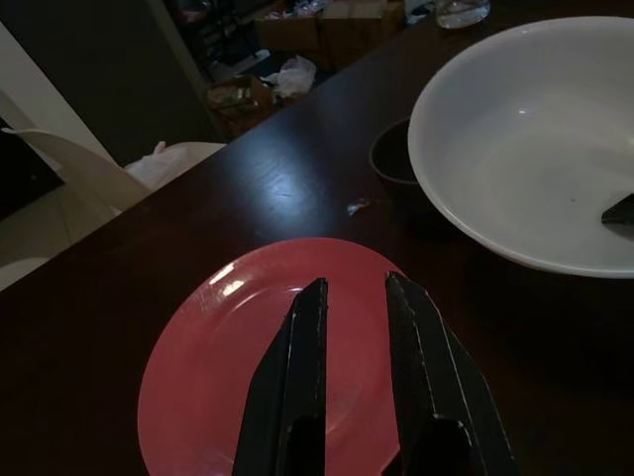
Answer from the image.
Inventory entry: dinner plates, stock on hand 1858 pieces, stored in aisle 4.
### From where this photo was taken, how far away is the point at (481, 419) (cm)? Round it.
6cm

### Let me know the depth of the plate @ (199, 398). Measure in cm. Round it.
29cm

### Give the range difference of the point at (424, 279) relative to the point at (584, 181). Measure in cm. Round it.
7cm

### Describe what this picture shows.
Two dark gripper fingers reach over a reddish-pink plate on a dark table, with a large white bowl, a small dark bowl, a pale chair and some cardboard boxes also in view.

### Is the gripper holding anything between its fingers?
No, nothing between them

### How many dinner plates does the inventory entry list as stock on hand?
1858 pieces

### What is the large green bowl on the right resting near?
The large bowl on the right is white, not green, and it is next to a small dark bowl.

